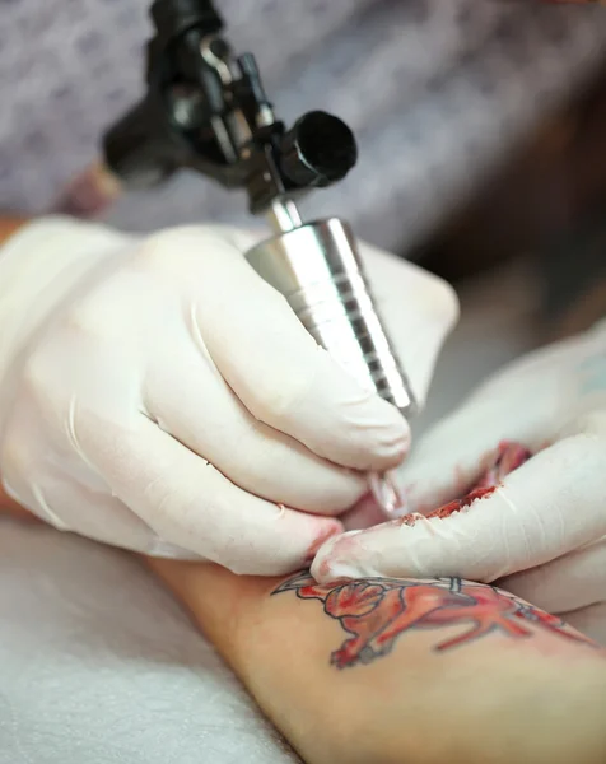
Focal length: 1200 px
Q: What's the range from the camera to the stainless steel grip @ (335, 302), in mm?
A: In this image, the depth of the stainless steel grip @ (335, 302) is roughly 281 millimetres.
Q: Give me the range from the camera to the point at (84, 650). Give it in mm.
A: The point at (84, 650) lies at roughly 288 millimetres from the camera.
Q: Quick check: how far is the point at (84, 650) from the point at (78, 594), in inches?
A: The estimated distance from the point at (78, 594) to the point at (84, 650) is 0.9 inches.
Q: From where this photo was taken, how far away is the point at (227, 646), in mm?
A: From the viewpoint of this photo, the point at (227, 646) is 289 millimetres away.
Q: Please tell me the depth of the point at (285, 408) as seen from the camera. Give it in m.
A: The point at (285, 408) sits 0.275 metres from the camera.
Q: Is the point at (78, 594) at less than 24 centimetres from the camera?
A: No.
